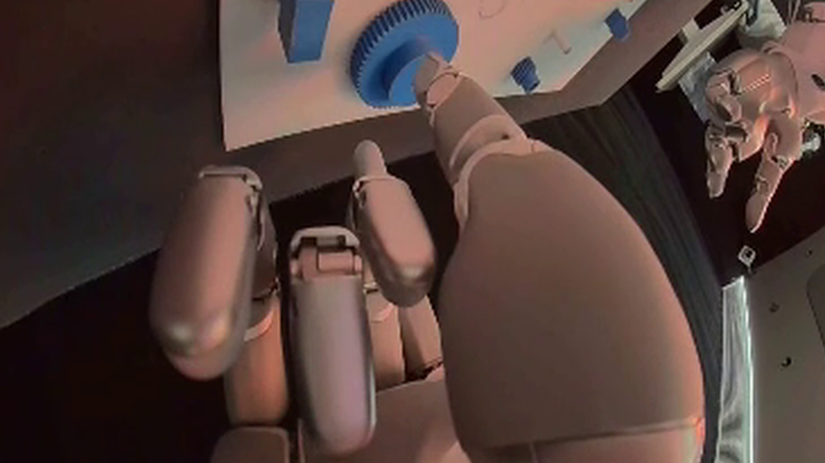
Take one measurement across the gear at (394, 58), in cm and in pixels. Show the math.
Real size: about 5.4 cm
Edges: (362, 98), (442, 3)
Size in the image = sqrt((442 - 362)^2 + (98 - 3)^2) = 124 px
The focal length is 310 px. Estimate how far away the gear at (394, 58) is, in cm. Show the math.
Depth = focal length * real size / size in the image = 310 * 5.4 / 124 = 13.5 cm
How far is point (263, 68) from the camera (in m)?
0.112
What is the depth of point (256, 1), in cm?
8.7
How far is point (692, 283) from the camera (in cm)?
166.8
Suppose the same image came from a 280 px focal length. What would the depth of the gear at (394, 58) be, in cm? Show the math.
Depth = focal length * real size / size in the image = 280 * 5.4 / 124 = 12.2 cm
